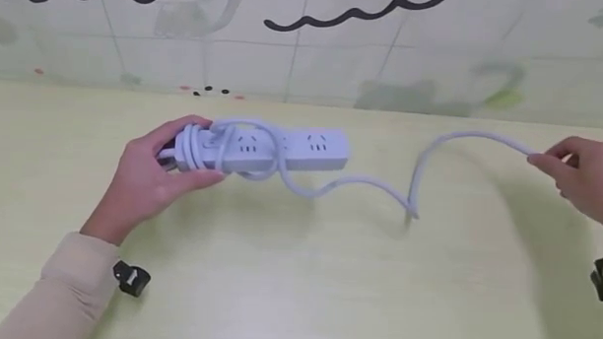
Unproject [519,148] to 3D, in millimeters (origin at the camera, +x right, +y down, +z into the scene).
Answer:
(255, -30, 633)

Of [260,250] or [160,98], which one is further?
[160,98]

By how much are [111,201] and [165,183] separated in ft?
0.189

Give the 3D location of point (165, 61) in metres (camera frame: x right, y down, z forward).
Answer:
(-0.191, -0.168, 0.636)

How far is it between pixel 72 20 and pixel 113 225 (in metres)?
0.313

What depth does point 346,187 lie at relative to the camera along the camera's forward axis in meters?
0.663

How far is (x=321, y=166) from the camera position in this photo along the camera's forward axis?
0.489 m

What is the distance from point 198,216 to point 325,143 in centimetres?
21.3

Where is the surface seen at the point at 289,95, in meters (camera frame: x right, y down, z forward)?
(-0.018, -0.123, 0.712)

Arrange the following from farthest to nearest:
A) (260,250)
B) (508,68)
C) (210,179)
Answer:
1. (508,68)
2. (260,250)
3. (210,179)

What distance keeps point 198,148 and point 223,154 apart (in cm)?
2.8

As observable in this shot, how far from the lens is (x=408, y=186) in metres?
0.675

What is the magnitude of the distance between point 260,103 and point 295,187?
272 mm

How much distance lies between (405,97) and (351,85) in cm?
7.9

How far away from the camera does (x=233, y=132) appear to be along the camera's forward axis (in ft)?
1.591

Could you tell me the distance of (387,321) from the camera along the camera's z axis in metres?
0.566

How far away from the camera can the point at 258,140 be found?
48.9 centimetres

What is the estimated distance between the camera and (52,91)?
2.181 ft

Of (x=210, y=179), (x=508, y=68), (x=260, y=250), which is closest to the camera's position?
(x=210, y=179)

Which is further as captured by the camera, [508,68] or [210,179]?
[508,68]

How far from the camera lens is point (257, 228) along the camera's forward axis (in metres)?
0.609

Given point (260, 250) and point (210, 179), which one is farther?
point (260, 250)

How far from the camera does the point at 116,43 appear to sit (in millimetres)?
590
